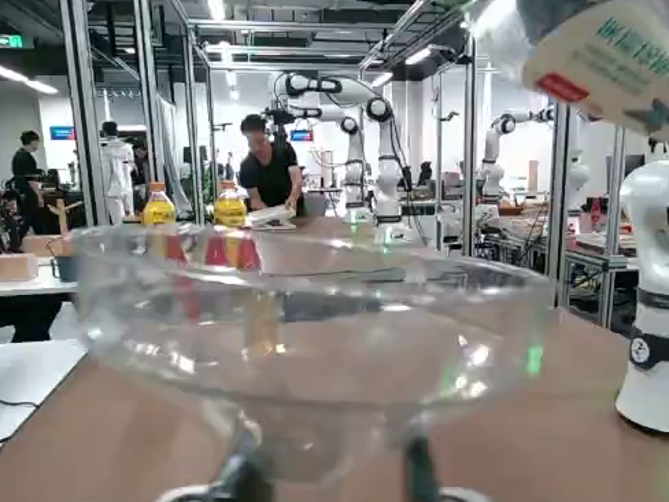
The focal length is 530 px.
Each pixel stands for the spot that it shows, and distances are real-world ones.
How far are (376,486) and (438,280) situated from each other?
0.540 meters

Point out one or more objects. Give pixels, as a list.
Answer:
- small clear plastic funnel (314,340)

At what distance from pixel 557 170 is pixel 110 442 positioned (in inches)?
55.54

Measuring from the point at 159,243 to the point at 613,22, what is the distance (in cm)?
23.4

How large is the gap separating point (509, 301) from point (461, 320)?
0.016 m

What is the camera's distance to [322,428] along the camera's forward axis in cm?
12.0

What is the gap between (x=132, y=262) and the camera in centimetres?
13.0

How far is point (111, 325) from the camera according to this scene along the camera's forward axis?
4.99 inches

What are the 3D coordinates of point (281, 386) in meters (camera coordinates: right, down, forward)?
(-0.011, 0.029, 0.114)

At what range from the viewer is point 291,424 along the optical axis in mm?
120

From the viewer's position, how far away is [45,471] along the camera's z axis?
0.720m

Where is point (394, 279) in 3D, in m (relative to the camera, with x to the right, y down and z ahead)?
(0.023, 0.011, 0.198)

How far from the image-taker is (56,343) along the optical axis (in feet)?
4.185

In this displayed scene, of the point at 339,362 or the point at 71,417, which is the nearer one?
the point at 339,362

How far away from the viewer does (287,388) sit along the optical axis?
11.4 cm

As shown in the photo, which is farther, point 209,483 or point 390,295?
point 209,483

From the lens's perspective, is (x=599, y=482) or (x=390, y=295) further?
(x=599, y=482)

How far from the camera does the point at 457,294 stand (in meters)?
0.123
